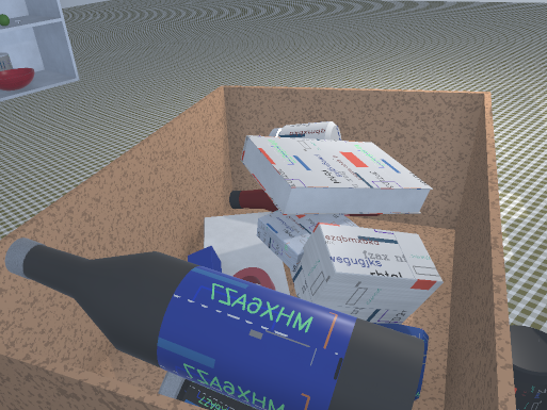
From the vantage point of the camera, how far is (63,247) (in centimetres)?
46.3

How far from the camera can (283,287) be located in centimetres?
58.0

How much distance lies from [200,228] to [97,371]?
30.4 cm

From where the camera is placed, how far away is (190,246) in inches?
29.29

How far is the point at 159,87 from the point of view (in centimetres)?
167.0

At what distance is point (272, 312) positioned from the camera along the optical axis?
0.282 meters

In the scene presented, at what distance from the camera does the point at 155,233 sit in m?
0.635

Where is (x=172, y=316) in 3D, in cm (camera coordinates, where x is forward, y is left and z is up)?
(28.3, 6.3, -6.9)

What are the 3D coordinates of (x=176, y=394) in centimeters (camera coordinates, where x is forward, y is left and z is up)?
(33.5, 7.3, -14.1)

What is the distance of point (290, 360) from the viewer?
26.5 cm

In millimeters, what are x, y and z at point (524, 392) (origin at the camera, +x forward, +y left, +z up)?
(411, -210, -159)

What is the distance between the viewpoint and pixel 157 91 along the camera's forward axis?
1.635m

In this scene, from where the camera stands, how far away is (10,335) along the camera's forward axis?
40.6 centimetres
